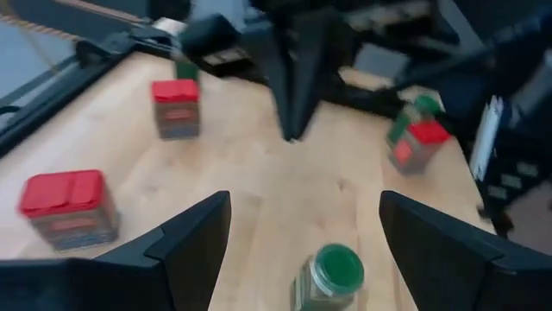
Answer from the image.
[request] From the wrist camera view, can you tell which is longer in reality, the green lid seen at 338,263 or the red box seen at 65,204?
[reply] red box
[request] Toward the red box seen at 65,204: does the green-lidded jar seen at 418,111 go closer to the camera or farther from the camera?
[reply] closer
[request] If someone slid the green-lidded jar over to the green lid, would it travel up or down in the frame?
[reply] down
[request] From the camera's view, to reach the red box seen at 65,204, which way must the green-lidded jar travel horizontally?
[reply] left
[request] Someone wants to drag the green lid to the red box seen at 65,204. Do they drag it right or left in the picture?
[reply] left
